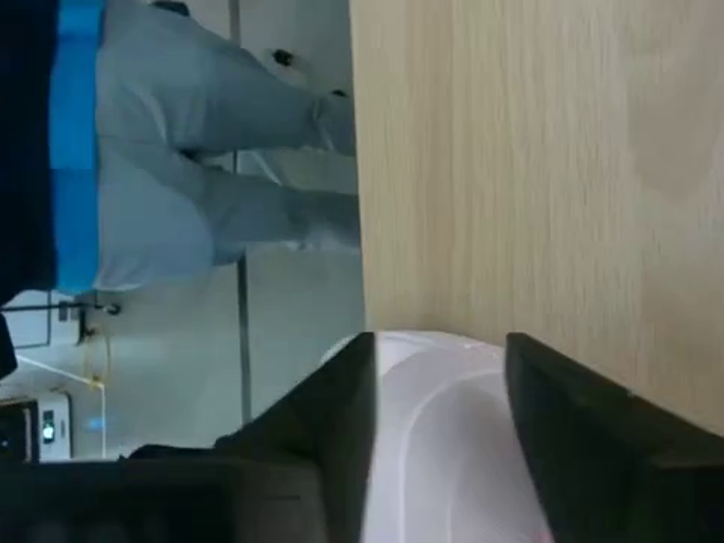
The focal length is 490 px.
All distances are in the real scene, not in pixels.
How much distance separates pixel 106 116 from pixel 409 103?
58.9 cm

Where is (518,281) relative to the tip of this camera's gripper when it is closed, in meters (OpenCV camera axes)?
(0.033, -0.014, 0.057)

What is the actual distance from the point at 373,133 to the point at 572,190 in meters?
0.096

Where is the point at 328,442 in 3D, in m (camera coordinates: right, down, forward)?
(-0.004, 0.021, 0.062)

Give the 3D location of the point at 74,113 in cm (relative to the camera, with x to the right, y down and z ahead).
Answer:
(-34.9, -19.2, 62.7)

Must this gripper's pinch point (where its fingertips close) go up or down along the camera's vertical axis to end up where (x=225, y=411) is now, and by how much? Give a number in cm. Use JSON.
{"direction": "down", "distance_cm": 61.4}

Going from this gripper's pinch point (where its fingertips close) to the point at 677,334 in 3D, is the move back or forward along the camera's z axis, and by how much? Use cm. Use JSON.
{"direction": "forward", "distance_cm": 2.1}

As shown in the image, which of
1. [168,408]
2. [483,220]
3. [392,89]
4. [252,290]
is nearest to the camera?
[483,220]

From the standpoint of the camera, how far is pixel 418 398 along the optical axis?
0.495ft

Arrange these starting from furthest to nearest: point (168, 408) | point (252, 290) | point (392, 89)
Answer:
point (168, 408), point (252, 290), point (392, 89)

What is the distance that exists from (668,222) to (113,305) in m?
3.485

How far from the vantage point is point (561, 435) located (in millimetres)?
76

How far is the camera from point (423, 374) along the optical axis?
15.5 centimetres

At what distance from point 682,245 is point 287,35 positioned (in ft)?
6.438

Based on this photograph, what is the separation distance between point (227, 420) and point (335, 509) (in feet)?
7.806

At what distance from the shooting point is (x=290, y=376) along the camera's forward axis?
1949mm

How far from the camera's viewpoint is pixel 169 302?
268.3cm

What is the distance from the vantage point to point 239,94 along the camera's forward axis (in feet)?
2.657

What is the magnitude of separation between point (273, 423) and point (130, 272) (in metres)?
0.736

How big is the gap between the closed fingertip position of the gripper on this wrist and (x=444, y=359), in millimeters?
49

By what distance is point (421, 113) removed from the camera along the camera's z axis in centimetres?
19.6

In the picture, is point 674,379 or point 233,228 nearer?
point 674,379

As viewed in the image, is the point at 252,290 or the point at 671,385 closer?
the point at 671,385

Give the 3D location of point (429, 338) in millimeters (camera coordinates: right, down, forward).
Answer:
(23, 22, 164)

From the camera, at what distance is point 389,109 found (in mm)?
209

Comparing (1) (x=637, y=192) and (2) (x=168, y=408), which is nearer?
(1) (x=637, y=192)

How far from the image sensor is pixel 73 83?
0.622 meters
